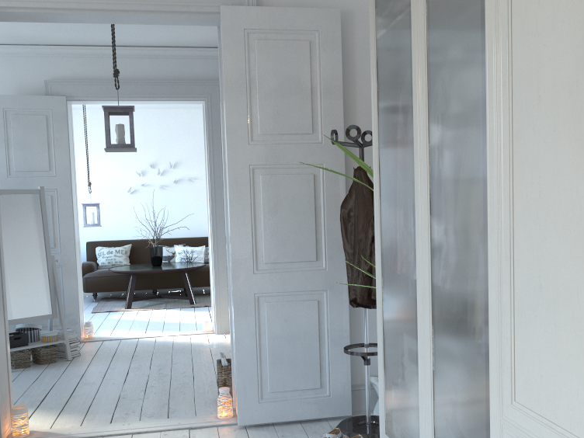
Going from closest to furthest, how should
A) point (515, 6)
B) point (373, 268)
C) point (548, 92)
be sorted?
point (548, 92), point (515, 6), point (373, 268)

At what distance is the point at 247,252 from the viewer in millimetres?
3855

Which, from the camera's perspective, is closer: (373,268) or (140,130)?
(373,268)

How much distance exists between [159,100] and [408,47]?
299cm

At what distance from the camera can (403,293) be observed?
4.37 metres

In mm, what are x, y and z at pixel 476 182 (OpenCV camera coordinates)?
(986, -193, 3662)

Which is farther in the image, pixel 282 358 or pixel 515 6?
pixel 282 358

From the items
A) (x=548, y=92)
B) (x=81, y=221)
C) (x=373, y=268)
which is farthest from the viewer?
(x=81, y=221)

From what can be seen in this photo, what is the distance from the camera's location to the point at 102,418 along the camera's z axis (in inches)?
165

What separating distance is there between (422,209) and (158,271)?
7.28 metres

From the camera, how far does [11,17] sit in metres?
3.85

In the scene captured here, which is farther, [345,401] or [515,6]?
[345,401]

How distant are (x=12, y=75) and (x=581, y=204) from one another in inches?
253

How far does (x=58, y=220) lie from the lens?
6594 mm

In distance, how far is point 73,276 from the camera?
6.63m

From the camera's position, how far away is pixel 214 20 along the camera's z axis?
13.1 feet

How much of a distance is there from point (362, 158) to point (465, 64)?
89 cm

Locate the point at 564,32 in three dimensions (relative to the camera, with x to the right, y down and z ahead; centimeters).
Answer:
(47, -32, 118)

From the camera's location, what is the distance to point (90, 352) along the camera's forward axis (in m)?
6.24

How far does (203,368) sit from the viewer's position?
17.8 feet

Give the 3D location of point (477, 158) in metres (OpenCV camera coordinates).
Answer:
(1.00, -0.32, 3.70)

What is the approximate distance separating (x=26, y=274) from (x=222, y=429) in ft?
9.15

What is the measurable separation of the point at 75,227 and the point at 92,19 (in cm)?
324
